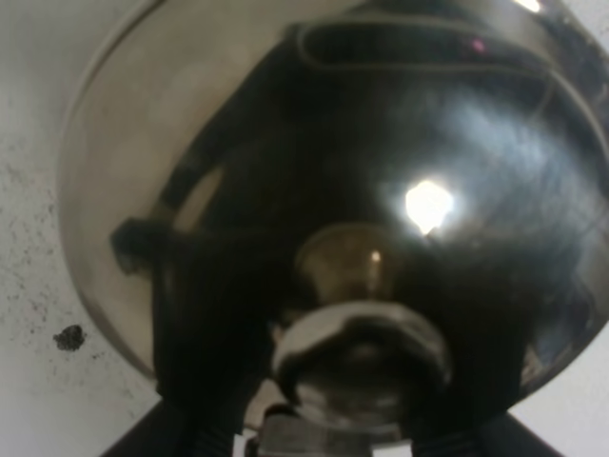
- Check if the point at x=122, y=416 is closer to camera than the point at x=38, y=116.
- no
- Check if the point at x=0, y=362 is closer to camera than the point at x=43, y=182.
- no
- Check if the point at x=75, y=434 is closer to camera than the point at x=81, y=60.
- no
- Estimate how far from the lens the point at x=549, y=413 is. Use inches. Tell me briefly.
- Around 8 inches.
